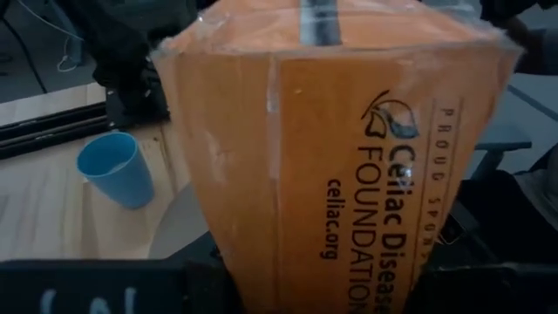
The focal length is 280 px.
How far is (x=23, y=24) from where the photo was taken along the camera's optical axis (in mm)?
2628

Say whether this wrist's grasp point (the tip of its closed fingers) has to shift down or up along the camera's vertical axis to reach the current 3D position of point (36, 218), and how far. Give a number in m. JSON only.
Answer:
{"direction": "down", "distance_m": 0.070}

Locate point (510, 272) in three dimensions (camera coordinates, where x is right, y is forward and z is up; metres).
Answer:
(0.030, 0.037, -0.015)

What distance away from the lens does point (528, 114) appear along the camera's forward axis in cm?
178.6

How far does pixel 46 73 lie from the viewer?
213.6 centimetres

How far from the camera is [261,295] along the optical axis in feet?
0.22

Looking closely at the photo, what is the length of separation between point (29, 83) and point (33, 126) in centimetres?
211.4

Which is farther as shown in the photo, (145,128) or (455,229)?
(145,128)

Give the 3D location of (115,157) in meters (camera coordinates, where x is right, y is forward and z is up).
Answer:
(-0.243, 0.411, 0.004)

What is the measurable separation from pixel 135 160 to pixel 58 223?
0.571 feet

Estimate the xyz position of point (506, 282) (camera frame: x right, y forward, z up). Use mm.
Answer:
(31, 38, -17)

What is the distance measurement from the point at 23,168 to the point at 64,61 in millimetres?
2330

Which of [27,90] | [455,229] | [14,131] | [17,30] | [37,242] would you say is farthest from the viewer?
[17,30]

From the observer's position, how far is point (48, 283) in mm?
34

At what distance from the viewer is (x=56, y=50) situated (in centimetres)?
234.9

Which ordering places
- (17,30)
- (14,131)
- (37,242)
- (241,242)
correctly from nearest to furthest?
(241,242) < (37,242) < (14,131) < (17,30)

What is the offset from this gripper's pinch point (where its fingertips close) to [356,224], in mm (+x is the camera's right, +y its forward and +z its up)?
(5, -53, 6)

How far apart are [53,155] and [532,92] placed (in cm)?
258.2

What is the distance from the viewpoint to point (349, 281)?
0.205 ft

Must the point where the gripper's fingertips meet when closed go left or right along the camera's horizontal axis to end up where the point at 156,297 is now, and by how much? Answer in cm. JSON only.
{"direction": "left", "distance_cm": 2.6}

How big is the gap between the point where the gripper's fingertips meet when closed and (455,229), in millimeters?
345

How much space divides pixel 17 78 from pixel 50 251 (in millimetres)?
2466

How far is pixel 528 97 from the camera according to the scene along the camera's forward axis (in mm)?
1877

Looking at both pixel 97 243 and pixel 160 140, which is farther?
pixel 160 140

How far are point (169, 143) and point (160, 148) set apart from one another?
0.059 ft

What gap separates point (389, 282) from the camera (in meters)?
0.06

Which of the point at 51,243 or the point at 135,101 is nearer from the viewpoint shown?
the point at 51,243
